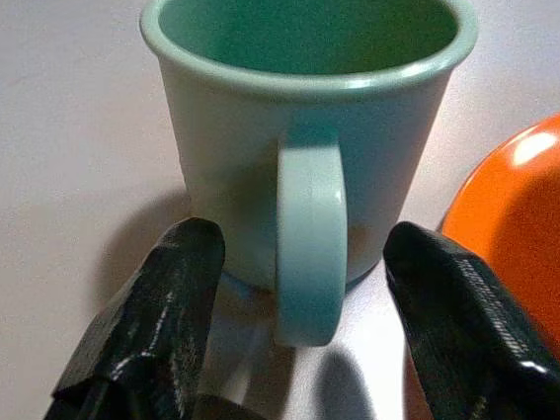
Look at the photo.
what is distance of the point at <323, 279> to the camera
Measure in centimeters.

7.3 cm from the camera.

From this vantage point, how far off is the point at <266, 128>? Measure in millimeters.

88 mm.

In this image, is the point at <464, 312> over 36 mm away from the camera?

Yep.

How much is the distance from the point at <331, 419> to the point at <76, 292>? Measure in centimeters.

Roughly 9.3 cm.

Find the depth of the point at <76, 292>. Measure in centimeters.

The camera is 13.8 cm from the point at <76, 292>.

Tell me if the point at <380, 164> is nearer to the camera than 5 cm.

Nope.

